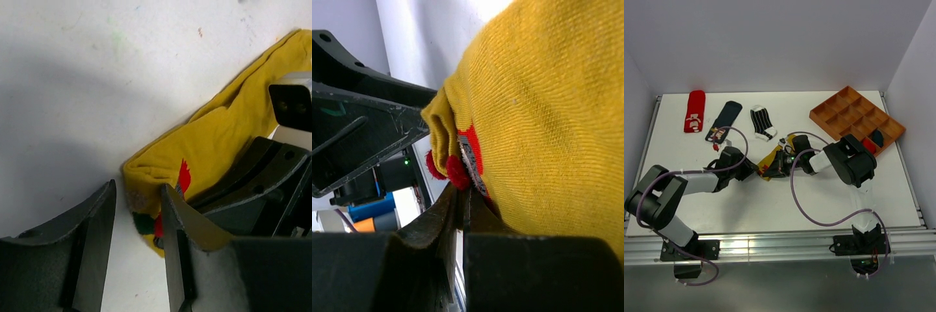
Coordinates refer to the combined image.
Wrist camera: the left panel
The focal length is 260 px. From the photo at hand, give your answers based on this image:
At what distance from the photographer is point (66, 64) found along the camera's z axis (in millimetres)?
112

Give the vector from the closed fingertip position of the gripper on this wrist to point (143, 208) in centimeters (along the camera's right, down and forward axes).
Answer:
(0.3, 1.5, 1.3)

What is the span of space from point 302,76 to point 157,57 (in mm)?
126

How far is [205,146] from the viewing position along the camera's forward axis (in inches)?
7.35

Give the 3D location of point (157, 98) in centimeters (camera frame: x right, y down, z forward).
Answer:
(0.1, -3.5, 15.6)

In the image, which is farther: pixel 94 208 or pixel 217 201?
pixel 217 201

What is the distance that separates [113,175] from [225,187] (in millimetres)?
91

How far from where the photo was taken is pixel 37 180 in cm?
12.0

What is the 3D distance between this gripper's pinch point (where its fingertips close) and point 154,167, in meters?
0.019

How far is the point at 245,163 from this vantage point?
20.6 cm

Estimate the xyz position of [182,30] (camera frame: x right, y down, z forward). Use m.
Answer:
(0.016, -0.075, 0.152)

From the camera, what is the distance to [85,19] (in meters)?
0.112

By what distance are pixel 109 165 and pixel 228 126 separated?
0.101 meters

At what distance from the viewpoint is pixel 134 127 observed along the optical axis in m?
0.150

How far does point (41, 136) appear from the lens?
4.52 inches

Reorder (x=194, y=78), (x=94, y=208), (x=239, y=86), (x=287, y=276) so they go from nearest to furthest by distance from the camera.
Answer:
(x=287, y=276)
(x=94, y=208)
(x=194, y=78)
(x=239, y=86)

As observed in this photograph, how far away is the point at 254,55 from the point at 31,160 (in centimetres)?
19.1

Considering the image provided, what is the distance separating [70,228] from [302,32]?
0.272 m

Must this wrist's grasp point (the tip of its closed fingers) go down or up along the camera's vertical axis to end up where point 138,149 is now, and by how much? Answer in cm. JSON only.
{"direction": "up", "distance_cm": 2.3}

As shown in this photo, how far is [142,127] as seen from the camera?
154mm

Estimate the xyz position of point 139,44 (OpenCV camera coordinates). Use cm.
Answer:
(-0.9, -5.9, 13.5)

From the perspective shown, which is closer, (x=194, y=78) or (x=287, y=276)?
(x=287, y=276)

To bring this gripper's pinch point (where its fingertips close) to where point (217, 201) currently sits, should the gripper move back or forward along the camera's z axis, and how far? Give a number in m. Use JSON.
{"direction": "forward", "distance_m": 0.035}

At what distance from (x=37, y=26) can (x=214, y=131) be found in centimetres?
13.0

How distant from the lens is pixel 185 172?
0.598 feet

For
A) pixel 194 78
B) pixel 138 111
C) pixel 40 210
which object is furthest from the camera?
pixel 194 78

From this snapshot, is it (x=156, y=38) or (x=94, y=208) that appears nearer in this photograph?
(x=94, y=208)
